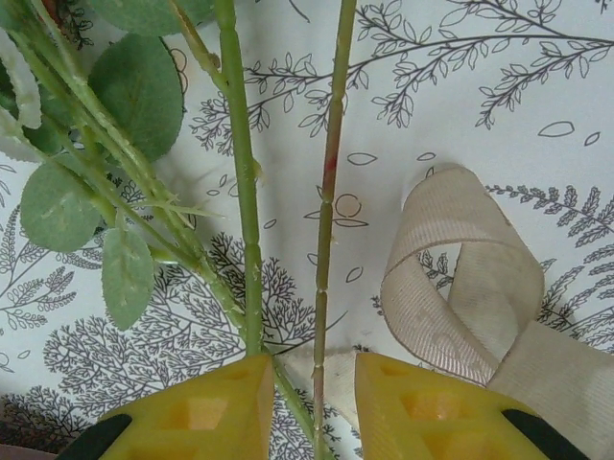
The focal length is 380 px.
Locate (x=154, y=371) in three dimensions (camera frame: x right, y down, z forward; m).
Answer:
(-0.057, 0.052, 0.136)

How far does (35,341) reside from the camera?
141mm

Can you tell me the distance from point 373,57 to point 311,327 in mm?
83

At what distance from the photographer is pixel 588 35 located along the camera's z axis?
0.302 feet

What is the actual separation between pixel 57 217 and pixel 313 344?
0.092m

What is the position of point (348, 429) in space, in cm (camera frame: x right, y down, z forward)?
(1.4, 7.1, 13.1)

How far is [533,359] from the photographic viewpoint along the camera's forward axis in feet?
0.289

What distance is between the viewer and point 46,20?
0.088 metres

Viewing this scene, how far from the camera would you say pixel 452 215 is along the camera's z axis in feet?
0.291

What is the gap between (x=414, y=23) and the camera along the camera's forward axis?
9.7cm

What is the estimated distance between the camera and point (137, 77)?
108 mm

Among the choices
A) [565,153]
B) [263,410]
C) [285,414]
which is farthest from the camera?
[285,414]

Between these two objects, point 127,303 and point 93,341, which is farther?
point 93,341

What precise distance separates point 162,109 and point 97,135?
0.065 feet

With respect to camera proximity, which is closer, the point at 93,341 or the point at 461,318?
the point at 461,318

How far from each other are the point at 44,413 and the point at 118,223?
10.1 cm

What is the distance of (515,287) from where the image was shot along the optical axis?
104 mm
